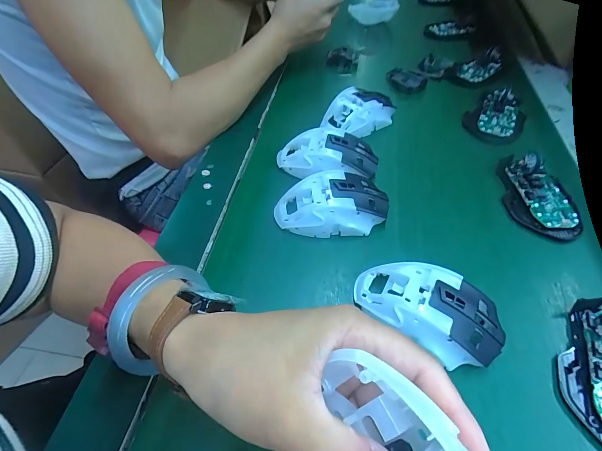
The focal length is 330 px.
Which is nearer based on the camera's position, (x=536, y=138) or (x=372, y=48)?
(x=536, y=138)

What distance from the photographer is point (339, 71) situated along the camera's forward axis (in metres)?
0.556

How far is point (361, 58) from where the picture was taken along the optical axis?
56.6 centimetres

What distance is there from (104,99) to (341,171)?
27.2 cm

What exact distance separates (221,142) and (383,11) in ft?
1.514

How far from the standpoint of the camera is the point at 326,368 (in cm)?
14.5

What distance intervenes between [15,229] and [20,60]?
13.28 inches

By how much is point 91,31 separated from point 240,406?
1.219 feet

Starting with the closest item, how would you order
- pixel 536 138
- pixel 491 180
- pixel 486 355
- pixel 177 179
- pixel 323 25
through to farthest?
pixel 486 355, pixel 491 180, pixel 536 138, pixel 323 25, pixel 177 179

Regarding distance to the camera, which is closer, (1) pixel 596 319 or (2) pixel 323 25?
(1) pixel 596 319

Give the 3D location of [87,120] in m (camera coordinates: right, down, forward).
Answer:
(-0.315, -0.155, 0.482)

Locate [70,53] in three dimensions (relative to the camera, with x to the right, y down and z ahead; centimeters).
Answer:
(-23.5, -17.6, 33.4)

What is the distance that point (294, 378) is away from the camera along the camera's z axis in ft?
0.429

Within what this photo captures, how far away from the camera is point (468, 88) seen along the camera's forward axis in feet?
1.662

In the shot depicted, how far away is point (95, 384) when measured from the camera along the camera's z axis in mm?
246

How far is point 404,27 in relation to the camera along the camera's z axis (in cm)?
79.9

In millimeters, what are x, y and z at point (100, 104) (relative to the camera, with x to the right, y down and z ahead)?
(-224, -136, 365)

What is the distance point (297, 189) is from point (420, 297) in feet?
0.522

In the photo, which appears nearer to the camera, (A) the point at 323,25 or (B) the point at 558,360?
(B) the point at 558,360

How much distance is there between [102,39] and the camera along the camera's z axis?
326mm

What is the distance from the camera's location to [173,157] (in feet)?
1.297

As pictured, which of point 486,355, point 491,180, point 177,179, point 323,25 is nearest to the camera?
point 486,355

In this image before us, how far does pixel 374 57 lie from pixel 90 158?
20.83 inches
